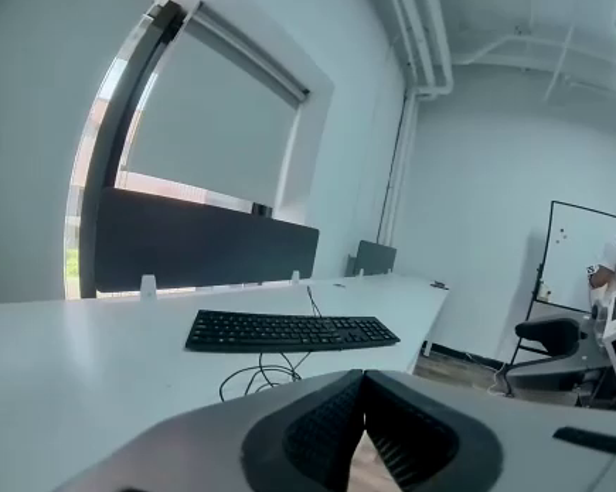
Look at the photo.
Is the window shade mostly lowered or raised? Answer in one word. Lowered
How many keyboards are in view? One keyboard
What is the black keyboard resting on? It is resting on a white desk.
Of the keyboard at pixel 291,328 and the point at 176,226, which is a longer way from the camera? The point at 176,226
